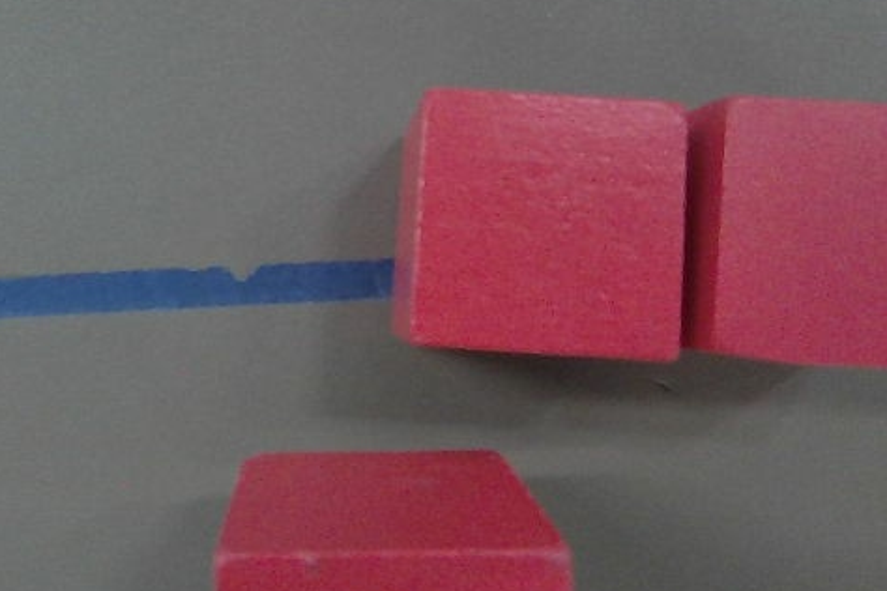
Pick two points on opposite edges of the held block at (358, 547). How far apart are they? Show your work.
Real size ≈ 5.2 cm
Endpoints: (218, 547), (567, 547)
Apparent size = 567 - 218 = 349 px
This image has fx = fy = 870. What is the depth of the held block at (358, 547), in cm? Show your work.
Distance from the camera = focal length × real size / apparent size = 870 × 5.2 / 349 = 13.0 cm
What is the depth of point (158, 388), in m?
0.212
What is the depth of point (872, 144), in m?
0.163
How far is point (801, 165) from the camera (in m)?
0.163
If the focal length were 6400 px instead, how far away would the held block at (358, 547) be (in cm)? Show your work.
Distance from the camera = focal length × real size / apparent size = 6400 × 5.2 / 349 = 95.4 cm
